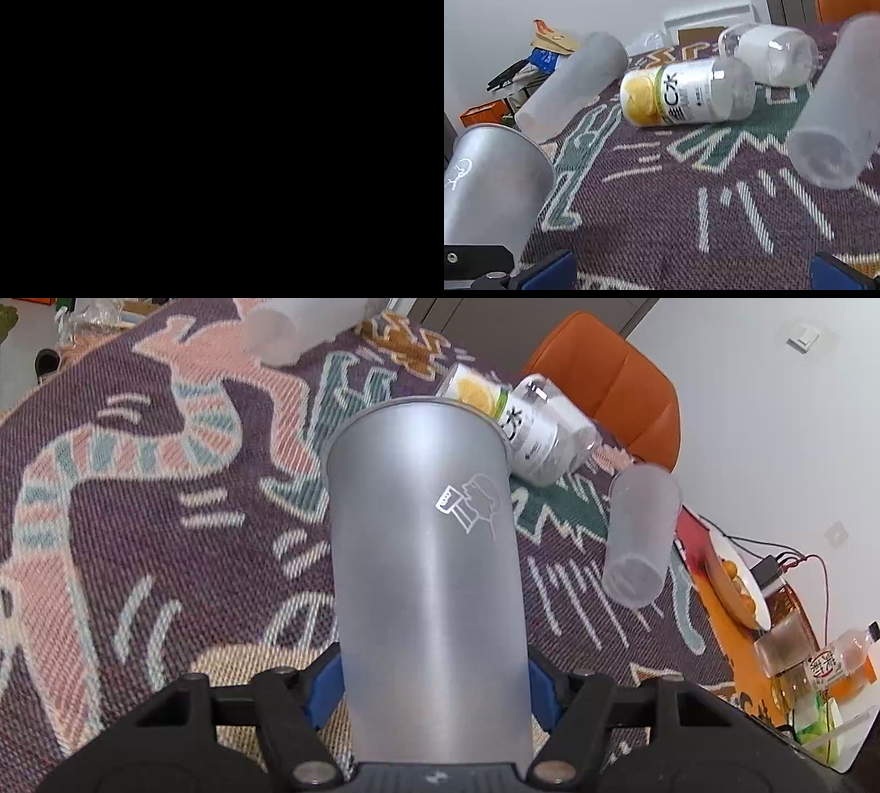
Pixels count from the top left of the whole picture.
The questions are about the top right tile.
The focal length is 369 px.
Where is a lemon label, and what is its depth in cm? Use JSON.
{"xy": [685, 92], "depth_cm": 33.3}
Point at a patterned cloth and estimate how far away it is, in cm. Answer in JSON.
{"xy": [729, 259], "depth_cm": 22.0}
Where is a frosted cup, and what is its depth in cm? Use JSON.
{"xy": [853, 107], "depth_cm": 22.7}
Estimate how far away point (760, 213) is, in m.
0.245
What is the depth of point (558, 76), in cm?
46.9
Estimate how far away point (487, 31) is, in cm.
197.9
